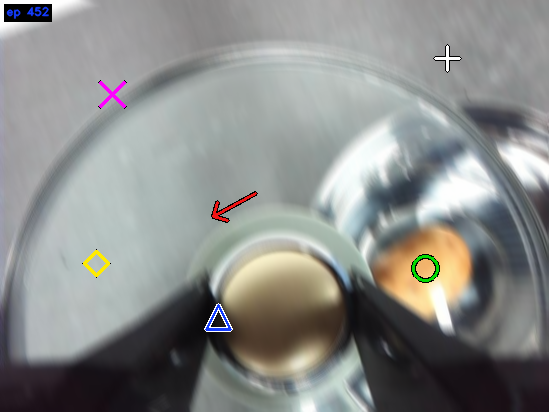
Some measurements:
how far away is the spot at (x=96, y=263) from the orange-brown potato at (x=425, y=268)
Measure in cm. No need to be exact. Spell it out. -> Thirty-two centimetres.
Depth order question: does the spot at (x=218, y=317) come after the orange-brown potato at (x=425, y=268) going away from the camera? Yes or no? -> No.
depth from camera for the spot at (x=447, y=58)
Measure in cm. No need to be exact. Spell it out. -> Forty-five centimetres.
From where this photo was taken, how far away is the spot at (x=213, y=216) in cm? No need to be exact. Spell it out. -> Forty-two centimetres.
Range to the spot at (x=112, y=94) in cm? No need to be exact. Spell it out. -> Forty-six centimetres.
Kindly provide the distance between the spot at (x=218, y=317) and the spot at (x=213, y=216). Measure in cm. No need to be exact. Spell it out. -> Thirty-two centimetres.
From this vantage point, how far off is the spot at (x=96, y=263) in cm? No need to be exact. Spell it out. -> Forty-one centimetres.
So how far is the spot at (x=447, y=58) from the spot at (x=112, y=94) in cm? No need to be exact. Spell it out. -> Thirty-nine centimetres.
